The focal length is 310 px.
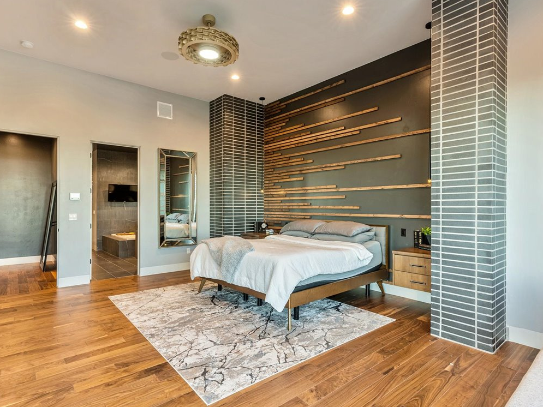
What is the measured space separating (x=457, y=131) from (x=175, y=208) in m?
4.62

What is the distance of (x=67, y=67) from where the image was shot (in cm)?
460

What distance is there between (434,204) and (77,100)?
5068mm

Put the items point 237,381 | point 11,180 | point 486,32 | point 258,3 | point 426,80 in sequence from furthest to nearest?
point 11,180
point 426,80
point 258,3
point 486,32
point 237,381

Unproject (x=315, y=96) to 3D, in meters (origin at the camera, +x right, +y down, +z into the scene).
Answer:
(0.76, -1.83, 5.32)

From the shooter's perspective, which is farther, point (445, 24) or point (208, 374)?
point (445, 24)

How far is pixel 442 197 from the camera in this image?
2801 mm

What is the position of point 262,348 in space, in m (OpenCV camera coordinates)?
(-0.07, 1.21, 2.58)

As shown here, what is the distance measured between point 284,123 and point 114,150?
4.79 m

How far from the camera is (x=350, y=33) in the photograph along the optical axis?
3.71 m

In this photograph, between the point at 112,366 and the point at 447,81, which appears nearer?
the point at 112,366

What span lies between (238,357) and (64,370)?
125 cm

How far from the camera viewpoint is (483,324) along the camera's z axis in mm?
2538

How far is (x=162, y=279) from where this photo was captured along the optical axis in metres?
5.06

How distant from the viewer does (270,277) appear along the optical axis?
2984mm

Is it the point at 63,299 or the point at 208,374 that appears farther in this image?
the point at 63,299

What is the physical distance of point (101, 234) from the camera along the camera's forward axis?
7945 mm

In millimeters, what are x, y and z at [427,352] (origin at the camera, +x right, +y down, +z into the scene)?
(1265, 1211, 2502)

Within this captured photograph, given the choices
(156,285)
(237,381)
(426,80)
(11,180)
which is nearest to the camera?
(237,381)

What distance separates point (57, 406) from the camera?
182 centimetres

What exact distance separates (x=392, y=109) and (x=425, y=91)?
1.52ft

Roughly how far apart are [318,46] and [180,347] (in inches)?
150

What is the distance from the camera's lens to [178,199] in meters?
5.82
